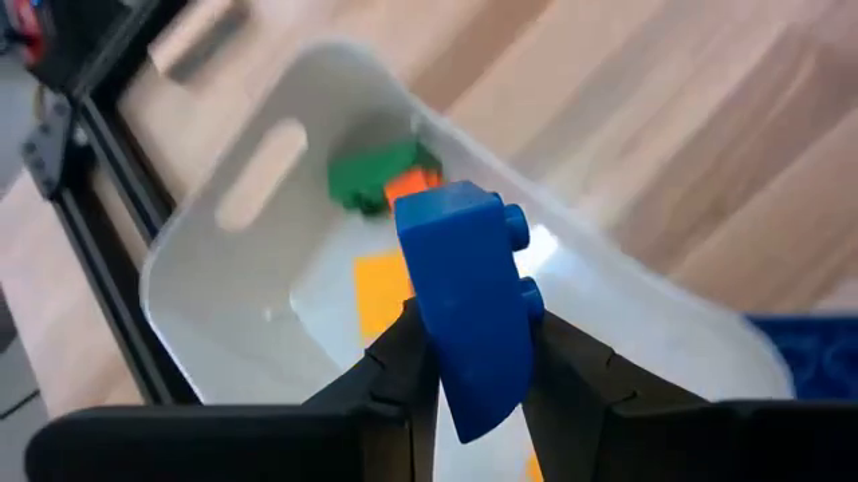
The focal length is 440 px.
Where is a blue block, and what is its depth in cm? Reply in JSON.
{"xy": [463, 232], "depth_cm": 7.6}
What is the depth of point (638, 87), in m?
0.198
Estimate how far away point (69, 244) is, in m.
0.308
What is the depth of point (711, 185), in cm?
18.3
